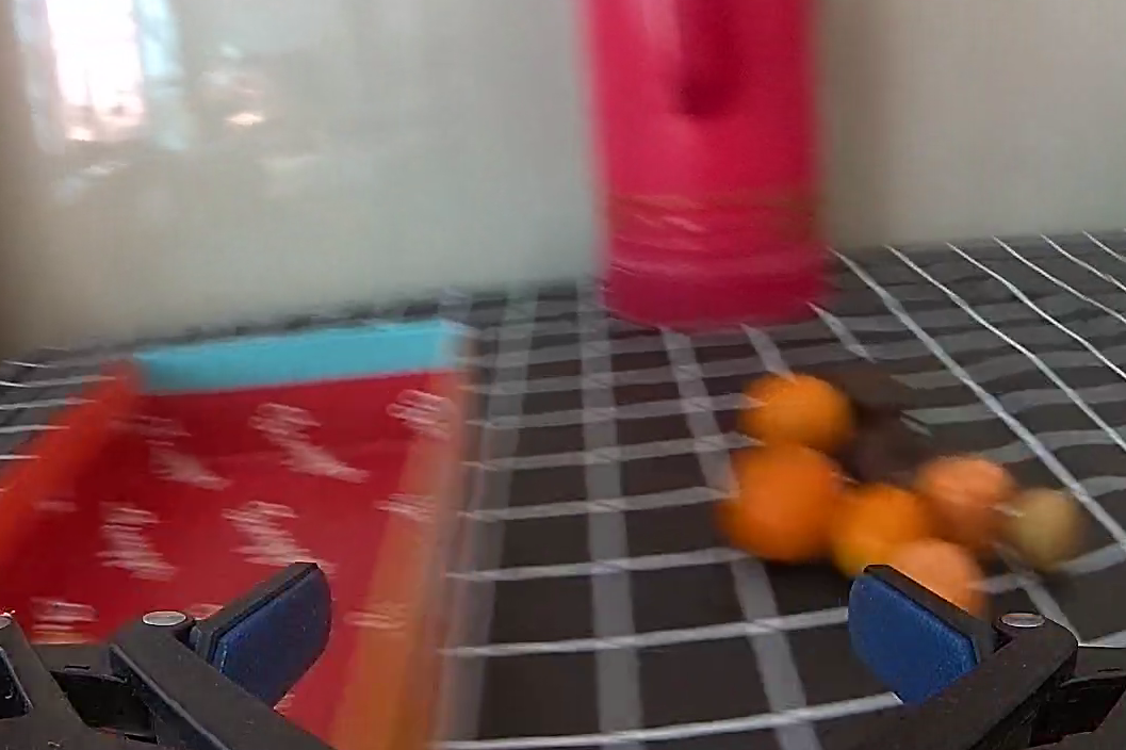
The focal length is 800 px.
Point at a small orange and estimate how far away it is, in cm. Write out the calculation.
Location: (785, 491)
Opposite edges: (765, 558), (794, 445)
Size in pixels = sqrt((794 - 765)^2 + (558 - 445)^2) = 117 px
Real size ≈ 3.8 cm
Depth = focal length * real size / size in pixels = 800 * 3.8 / 117 = 26.0 cm
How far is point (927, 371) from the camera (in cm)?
37.2
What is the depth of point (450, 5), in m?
0.504
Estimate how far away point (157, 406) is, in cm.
33.4
